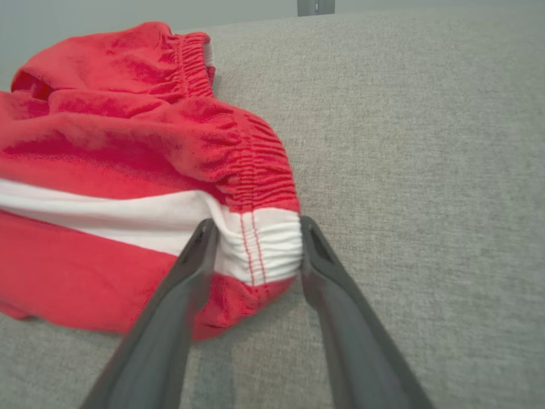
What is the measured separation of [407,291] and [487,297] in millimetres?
26

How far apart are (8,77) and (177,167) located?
371 millimetres

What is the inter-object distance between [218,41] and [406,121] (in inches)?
7.87

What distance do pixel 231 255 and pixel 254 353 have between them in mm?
37

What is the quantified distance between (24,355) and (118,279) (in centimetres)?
5.6

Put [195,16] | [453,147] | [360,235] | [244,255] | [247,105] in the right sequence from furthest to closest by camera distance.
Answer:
[195,16], [247,105], [453,147], [360,235], [244,255]

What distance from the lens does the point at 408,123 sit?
15.5 cm

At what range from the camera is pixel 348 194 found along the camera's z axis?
0.13 m

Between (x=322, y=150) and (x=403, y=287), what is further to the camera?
(x=322, y=150)

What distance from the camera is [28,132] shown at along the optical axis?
0.12 metres

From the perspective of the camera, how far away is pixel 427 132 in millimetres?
150

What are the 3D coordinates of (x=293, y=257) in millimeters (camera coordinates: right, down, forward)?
(7, 17, 94)

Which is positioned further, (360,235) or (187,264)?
(360,235)

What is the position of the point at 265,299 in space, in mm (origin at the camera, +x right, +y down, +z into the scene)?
(-2, 32, 94)

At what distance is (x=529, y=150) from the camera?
0.14 m

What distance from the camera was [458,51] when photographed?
197mm

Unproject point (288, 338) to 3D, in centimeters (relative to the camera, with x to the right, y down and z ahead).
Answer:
(0.6, 4.8, 10.1)

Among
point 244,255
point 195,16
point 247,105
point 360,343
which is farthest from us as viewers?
point 195,16

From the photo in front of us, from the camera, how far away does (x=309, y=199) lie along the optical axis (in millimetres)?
133

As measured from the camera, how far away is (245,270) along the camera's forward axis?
9.2 cm

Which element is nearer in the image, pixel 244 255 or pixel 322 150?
pixel 244 255

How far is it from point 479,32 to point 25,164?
31.0 cm

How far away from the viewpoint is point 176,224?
114mm
